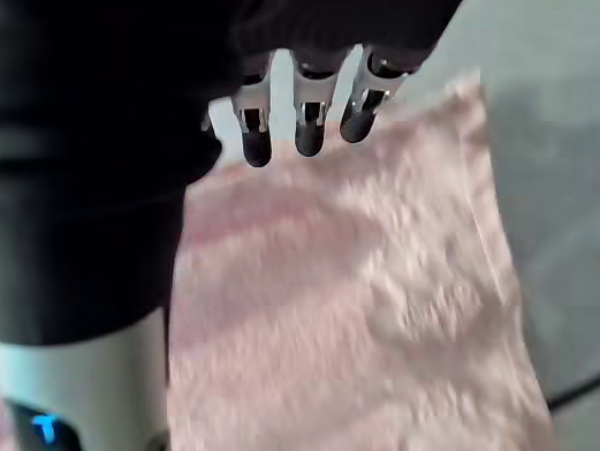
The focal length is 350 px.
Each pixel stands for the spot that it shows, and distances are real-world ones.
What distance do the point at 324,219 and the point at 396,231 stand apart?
5.7 cm

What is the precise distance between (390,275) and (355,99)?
153mm

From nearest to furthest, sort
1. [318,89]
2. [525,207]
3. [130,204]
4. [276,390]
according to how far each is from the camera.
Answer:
[130,204], [318,89], [276,390], [525,207]

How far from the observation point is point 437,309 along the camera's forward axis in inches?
10.70

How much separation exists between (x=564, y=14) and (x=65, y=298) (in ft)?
1.374

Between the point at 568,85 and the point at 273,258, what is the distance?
0.294 m

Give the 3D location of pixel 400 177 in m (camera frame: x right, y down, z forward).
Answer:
(0.078, -0.038, 0.285)

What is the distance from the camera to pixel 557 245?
32.9 centimetres

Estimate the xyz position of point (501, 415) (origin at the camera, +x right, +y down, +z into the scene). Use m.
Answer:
(0.153, 0.146, 0.283)

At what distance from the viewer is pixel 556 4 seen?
1.033ft

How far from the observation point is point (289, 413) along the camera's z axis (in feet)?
0.824

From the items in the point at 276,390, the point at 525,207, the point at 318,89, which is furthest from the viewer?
the point at 525,207

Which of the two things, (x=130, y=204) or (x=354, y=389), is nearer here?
(x=130, y=204)

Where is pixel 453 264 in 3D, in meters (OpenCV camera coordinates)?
(0.115, 0.030, 0.279)

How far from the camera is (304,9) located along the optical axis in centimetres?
6.9

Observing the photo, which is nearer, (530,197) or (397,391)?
(397,391)

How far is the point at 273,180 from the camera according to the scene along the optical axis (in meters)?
0.264

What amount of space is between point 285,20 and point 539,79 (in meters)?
0.329

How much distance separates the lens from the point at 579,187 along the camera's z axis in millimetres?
331

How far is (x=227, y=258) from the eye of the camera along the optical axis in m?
0.257

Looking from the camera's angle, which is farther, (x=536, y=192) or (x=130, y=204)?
(x=536, y=192)

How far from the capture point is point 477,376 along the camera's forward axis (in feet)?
0.927

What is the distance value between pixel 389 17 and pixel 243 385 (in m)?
0.242
